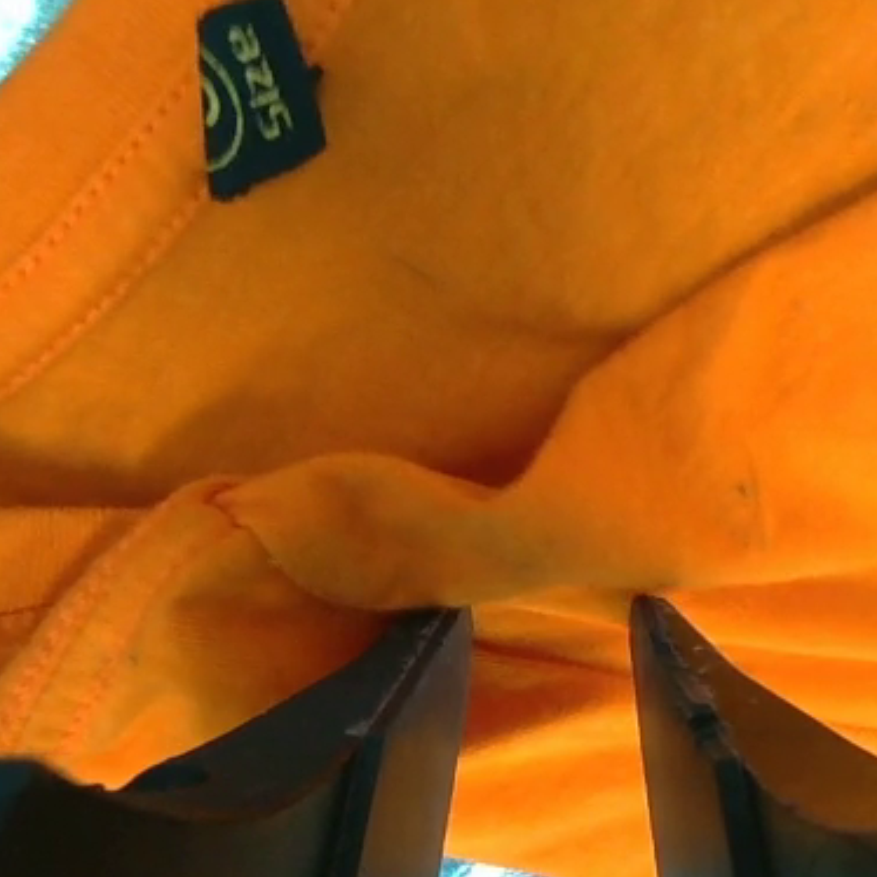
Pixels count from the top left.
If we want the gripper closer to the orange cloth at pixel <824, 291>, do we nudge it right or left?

Right

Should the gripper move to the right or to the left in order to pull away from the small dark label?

Right

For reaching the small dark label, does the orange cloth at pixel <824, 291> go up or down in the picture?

Up

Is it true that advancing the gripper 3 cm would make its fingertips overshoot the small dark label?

Yes

